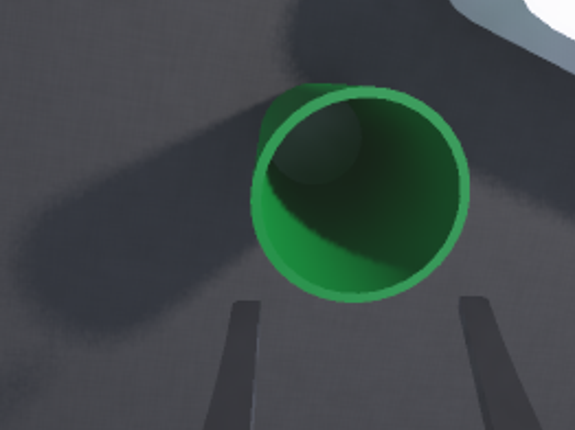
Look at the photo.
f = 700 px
[request] How far into the scene is the cup at column 356, row 189, counting from the camera?
A: 10.9 inches B: 16.0 inches
[reply] A
[request] Would the spot at pixel column 128, row 341 be more than 30 inches from the camera in this shot?
A: No B: Yes
[reply] A
[request] depth from camera for the spot at pixel column 292, row 137
A: 51.3 inches B: 5.4 inches C: 24.2 inches D: 11.4 inches
[reply] D
